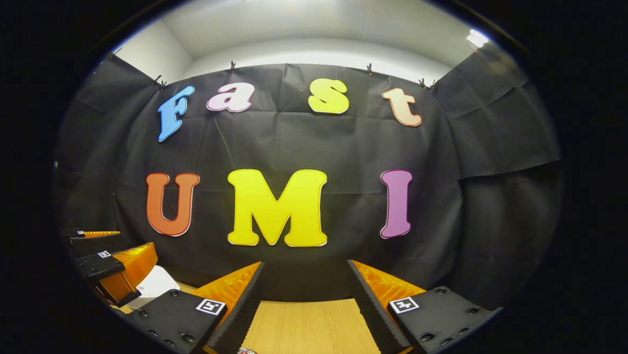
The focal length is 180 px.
How far away from the viewer does the spot at pixel <247, 142> sit (centimetres)?
Answer:
62.5
Judging from the image, how far is the spot at pixel <438, 186> from the spot at pixel <247, 142> (centimetres)?
Answer:
88.8
In this picture, how far from the camera is the spot at pixel <344, 215> (centimetres)?
Answer:
57.7
